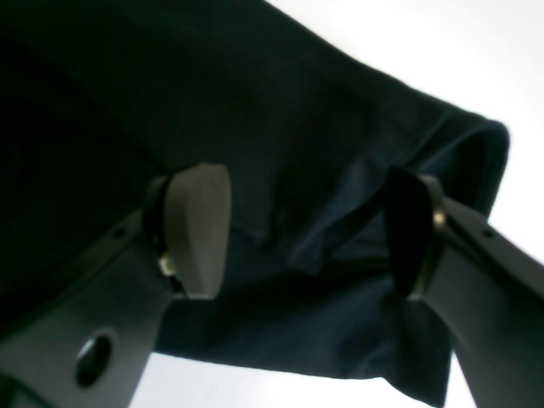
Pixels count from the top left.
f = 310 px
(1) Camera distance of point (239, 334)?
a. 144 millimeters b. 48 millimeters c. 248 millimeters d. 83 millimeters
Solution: a
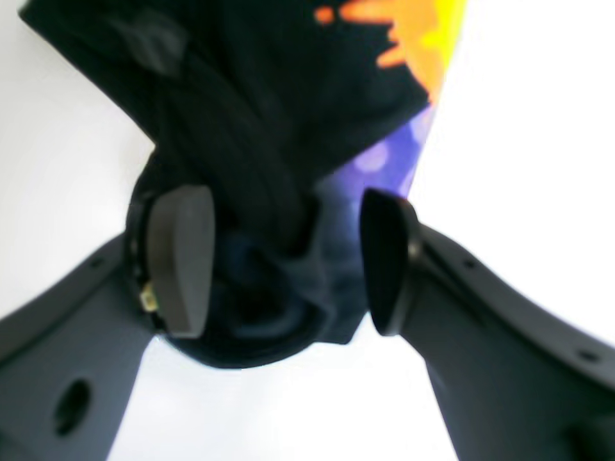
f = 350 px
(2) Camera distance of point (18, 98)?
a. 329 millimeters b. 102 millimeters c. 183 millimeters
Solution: c
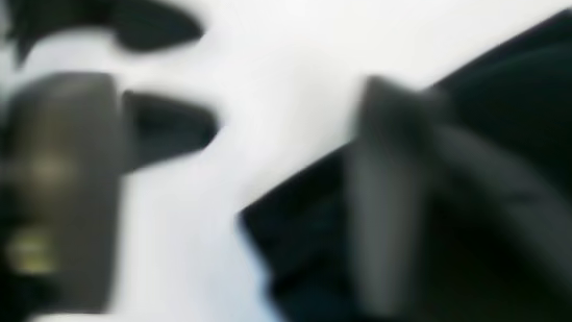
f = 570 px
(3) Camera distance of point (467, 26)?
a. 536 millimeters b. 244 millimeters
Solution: b
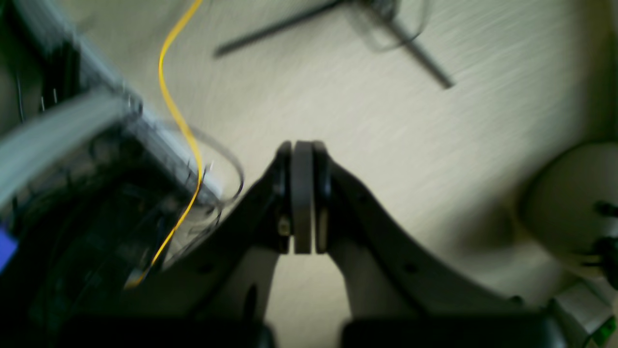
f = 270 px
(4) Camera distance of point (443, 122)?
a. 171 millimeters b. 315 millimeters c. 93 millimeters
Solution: b
